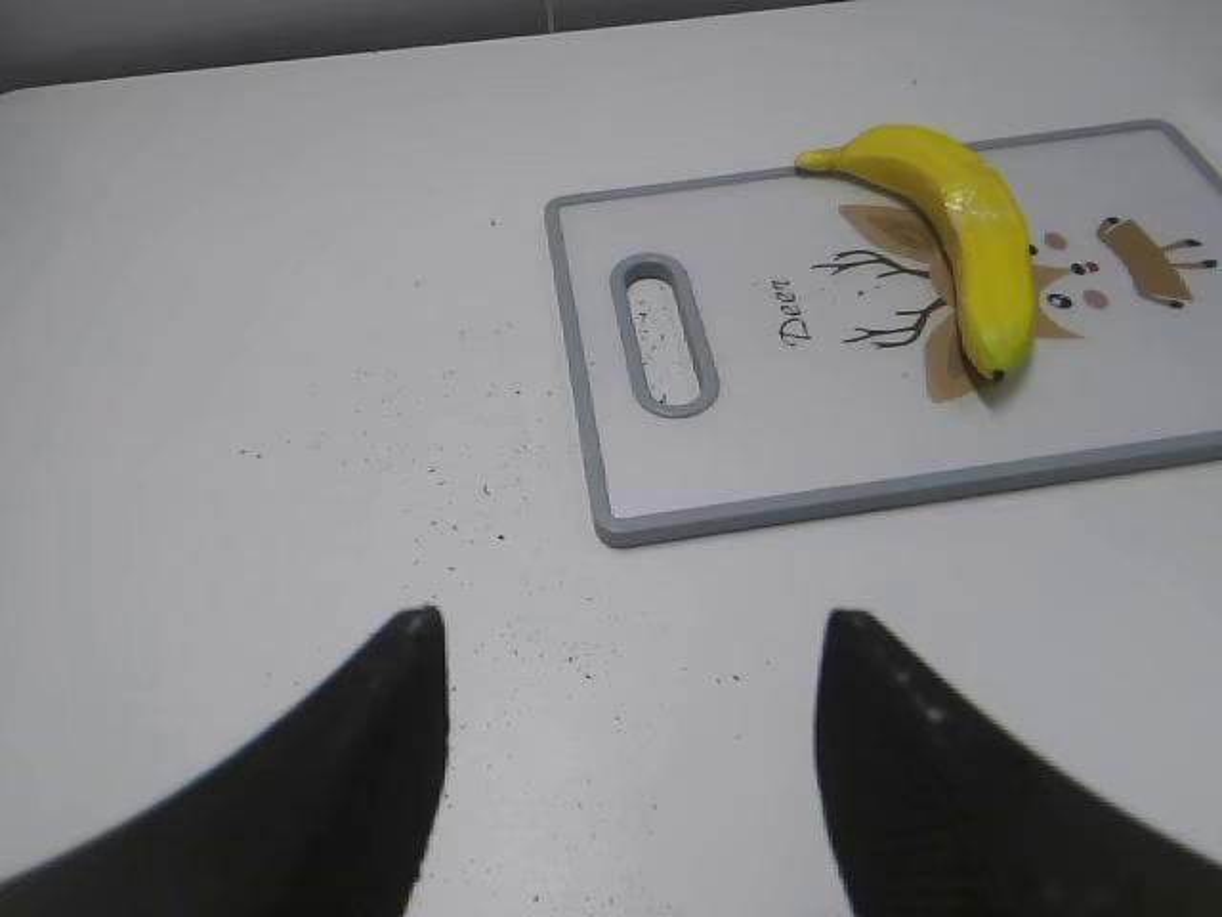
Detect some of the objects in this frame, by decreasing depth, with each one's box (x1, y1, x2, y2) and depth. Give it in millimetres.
1. yellow banana: [796, 124, 1037, 380]; 452 mm
2. white cutting board: [546, 122, 1222, 546]; 428 mm

